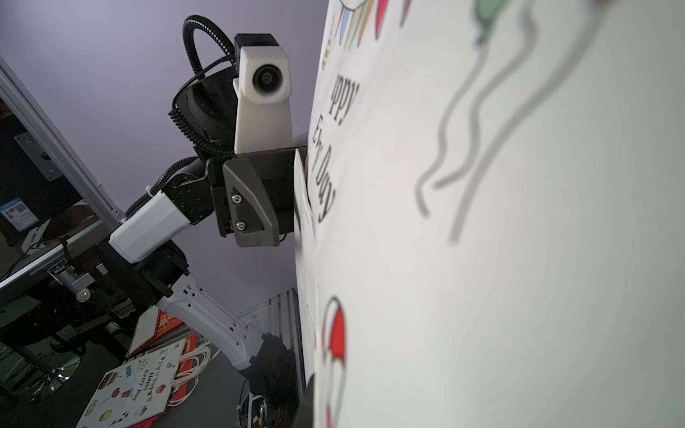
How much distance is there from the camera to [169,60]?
62.1cm

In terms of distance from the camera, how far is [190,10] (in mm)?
598

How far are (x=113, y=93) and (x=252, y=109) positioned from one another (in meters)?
0.618

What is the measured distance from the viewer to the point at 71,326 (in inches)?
48.95

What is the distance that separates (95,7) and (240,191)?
25.31 inches

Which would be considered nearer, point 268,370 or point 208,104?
point 208,104

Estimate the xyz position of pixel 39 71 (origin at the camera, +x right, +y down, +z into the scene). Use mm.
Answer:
(-613, -268, 577)

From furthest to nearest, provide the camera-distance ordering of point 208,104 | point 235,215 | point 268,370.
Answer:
point 268,370 > point 208,104 > point 235,215

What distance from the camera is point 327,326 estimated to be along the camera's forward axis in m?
0.079

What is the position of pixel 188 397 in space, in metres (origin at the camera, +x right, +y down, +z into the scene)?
(-0.382, 0.424, 0.716)

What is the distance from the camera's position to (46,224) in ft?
2.386

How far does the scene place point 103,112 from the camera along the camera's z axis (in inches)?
24.79

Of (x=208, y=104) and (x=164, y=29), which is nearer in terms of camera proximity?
(x=208, y=104)

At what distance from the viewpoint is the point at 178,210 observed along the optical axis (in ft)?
1.089

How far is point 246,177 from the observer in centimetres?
21.2

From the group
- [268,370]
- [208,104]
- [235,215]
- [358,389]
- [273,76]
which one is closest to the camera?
[358,389]

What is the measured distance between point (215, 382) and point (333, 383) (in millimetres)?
804

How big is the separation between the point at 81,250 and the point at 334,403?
0.962 metres

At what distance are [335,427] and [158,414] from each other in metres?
0.872

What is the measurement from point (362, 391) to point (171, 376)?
92.4 cm

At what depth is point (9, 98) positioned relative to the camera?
0.567m

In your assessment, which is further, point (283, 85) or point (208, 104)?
point (208, 104)

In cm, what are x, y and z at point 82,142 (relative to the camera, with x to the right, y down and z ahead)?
(-58.2, -14.8, 64.1)
